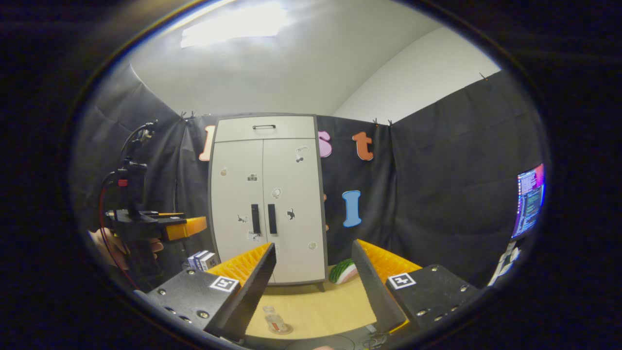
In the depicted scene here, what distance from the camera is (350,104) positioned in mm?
2393

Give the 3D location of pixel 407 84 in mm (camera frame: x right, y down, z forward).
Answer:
(1094, -1220, 1226)

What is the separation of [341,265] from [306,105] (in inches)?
112.20

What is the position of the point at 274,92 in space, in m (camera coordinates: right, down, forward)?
(-0.622, -1.625, 2.169)

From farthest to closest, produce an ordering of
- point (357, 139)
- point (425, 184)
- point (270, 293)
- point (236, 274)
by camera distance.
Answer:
point (357, 139) → point (425, 184) → point (270, 293) → point (236, 274)

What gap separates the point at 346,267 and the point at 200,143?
1360mm

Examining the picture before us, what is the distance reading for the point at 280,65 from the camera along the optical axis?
5.270 feet

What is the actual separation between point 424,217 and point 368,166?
0.71 metres

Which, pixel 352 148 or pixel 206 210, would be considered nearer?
pixel 206 210

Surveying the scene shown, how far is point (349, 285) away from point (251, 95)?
302.9cm

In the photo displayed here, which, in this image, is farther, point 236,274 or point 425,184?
point 425,184

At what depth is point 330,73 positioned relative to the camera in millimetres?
1839

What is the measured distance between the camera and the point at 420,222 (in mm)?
1029

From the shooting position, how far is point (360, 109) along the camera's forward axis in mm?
2108

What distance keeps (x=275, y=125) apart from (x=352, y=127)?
0.83 meters

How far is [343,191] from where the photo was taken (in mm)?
1207

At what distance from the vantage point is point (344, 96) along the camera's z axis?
242.2 cm

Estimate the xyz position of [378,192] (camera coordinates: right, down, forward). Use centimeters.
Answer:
(58.4, 14.0, 128.3)

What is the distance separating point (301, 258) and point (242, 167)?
565 mm

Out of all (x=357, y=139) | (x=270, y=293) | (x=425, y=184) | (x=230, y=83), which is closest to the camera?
(x=270, y=293)

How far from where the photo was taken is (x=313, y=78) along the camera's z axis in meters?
1.95

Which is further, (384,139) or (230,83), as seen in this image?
(230,83)

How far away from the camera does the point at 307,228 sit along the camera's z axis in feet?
2.29
